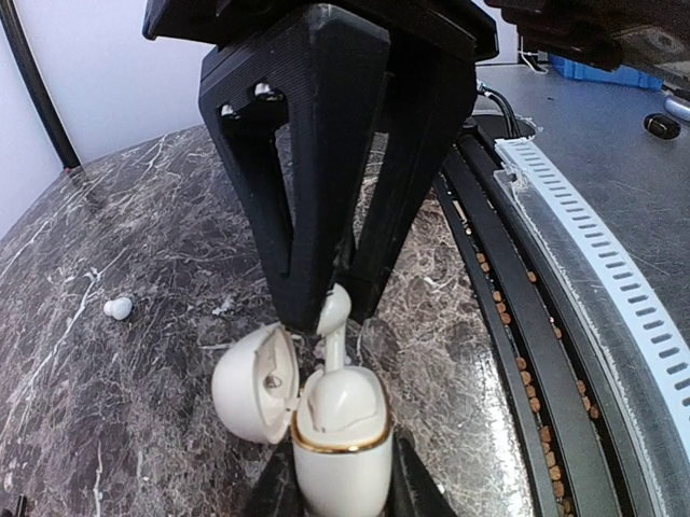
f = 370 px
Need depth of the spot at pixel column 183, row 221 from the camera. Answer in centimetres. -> 35.8 cm.
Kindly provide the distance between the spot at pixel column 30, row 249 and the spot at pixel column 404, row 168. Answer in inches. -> 21.9 in.
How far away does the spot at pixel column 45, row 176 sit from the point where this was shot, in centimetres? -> 63.2 cm.
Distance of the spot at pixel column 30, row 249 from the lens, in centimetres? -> 40.6 cm.
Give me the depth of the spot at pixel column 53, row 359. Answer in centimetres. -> 24.2 cm.
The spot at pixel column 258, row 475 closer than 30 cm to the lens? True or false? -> True.
